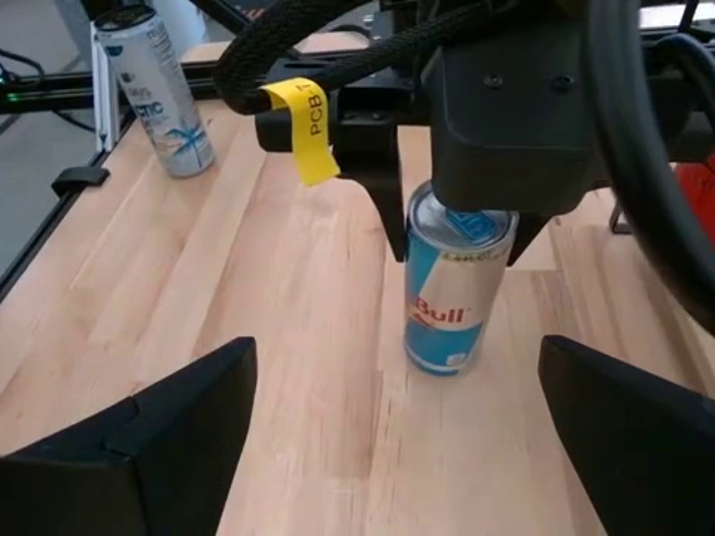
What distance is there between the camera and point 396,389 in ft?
1.051

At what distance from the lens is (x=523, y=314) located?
34.9 cm

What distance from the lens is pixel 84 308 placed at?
40.2 centimetres

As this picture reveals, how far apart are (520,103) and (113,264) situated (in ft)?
1.319

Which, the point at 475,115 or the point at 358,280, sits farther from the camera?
the point at 358,280

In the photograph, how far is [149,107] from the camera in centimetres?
45.7

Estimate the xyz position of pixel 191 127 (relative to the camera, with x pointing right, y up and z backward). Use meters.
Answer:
(-0.166, 0.141, -0.486)

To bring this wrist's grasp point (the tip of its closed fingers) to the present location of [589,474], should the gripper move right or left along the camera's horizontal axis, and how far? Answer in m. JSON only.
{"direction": "right", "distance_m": 0.032}

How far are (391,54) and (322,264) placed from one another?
10.01 inches

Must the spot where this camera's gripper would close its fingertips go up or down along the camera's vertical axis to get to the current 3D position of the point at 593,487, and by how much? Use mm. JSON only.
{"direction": "down", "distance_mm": 21}

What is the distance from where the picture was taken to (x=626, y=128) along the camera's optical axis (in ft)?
0.242

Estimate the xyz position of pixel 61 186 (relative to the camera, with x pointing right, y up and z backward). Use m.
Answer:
(-0.326, 0.090, -0.533)

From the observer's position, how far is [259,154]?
0.532 m

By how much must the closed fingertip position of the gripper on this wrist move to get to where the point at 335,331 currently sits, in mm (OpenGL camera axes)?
(-27, -28, -249)

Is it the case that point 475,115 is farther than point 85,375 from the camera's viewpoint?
No

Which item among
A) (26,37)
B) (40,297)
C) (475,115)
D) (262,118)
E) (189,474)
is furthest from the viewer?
(26,37)

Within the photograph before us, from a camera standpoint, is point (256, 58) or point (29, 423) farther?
point (29, 423)

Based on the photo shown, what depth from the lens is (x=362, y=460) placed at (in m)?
0.290

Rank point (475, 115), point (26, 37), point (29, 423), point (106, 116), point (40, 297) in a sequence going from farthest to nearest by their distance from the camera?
point (26, 37)
point (106, 116)
point (40, 297)
point (29, 423)
point (475, 115)

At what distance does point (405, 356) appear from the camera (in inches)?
13.25

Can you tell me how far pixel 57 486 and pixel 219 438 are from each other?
0.040 m

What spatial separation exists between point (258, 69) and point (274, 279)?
26.5 centimetres

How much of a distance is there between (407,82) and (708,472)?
0.565 feet

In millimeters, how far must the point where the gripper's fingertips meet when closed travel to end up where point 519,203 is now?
67

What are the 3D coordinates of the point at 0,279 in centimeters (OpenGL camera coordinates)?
(-32.6, -1.0, -44.0)

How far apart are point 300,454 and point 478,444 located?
0.357 ft

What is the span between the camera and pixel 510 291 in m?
0.365
